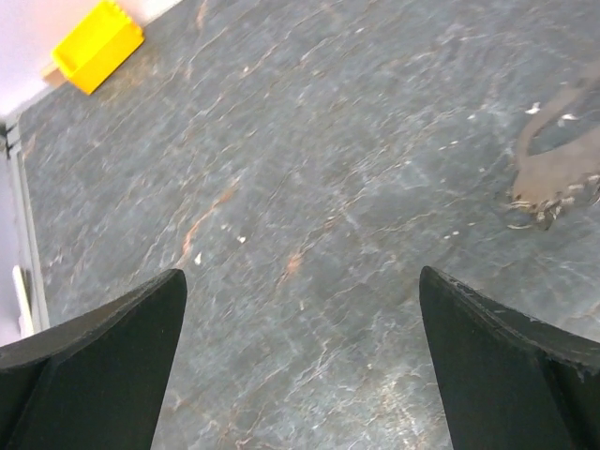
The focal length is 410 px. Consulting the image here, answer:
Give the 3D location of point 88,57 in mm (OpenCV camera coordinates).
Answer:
(-255, -202, 491)

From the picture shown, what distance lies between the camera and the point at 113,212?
1.427 ft

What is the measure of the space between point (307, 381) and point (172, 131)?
292 millimetres

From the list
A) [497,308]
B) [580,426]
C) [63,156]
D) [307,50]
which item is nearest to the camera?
[580,426]

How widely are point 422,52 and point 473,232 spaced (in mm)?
174

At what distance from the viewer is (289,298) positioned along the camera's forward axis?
342 millimetres

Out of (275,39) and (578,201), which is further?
(275,39)

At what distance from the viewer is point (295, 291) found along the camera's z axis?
34.2 centimetres

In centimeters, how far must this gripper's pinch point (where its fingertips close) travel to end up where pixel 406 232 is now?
19.5

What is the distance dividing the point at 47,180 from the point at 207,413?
34.0 centimetres

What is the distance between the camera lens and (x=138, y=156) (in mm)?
445

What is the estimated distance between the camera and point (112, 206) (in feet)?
1.439

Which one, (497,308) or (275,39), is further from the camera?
(275,39)

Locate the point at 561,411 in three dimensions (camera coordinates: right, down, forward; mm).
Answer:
(44, 31, 67)

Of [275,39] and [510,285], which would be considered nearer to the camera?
[510,285]

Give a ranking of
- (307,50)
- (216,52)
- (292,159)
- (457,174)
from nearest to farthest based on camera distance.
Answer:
(457,174), (292,159), (307,50), (216,52)

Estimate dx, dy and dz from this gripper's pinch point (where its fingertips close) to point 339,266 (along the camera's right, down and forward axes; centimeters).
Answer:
(3.3, 1.5, 18.6)

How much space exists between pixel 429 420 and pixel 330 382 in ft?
0.249

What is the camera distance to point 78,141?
48.5 cm

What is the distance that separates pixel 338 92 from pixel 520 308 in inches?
9.49

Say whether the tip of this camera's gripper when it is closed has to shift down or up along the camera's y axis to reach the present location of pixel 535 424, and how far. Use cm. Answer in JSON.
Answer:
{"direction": "down", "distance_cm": 1.8}

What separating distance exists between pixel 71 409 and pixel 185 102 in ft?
1.351

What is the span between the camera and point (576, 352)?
0.244 ft

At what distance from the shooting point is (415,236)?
32.0 cm

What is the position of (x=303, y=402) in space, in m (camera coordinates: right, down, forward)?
(0.003, 0.139, 0.315)

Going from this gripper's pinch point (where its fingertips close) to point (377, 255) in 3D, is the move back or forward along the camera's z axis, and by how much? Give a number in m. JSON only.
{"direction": "forward", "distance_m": 0.178}

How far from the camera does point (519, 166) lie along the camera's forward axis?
309 millimetres
